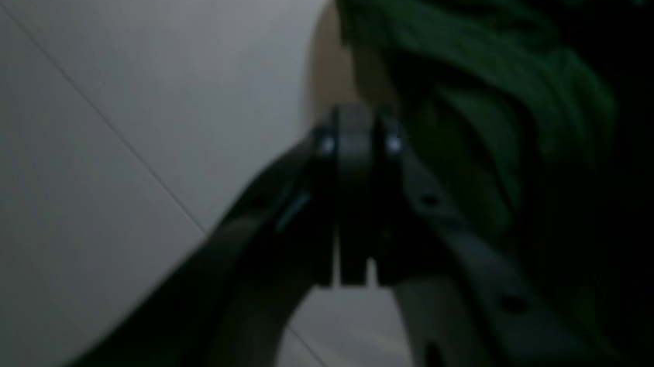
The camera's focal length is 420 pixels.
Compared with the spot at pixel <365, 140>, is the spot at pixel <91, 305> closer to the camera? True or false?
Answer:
false
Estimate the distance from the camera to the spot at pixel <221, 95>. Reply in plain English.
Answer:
I'd estimate 26.0 cm.
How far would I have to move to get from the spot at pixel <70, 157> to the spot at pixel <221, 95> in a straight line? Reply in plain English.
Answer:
Close to 11.1 cm.
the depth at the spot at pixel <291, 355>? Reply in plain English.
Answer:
Its depth is about 24.8 cm.
